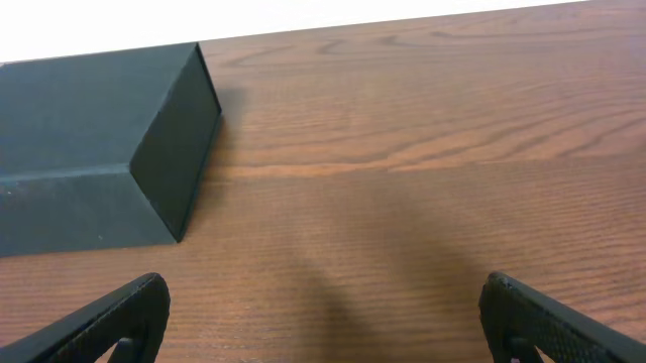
my fingertips and the eclipse box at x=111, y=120, less than 0.5 m apart?
a: No b: Yes
b: Yes
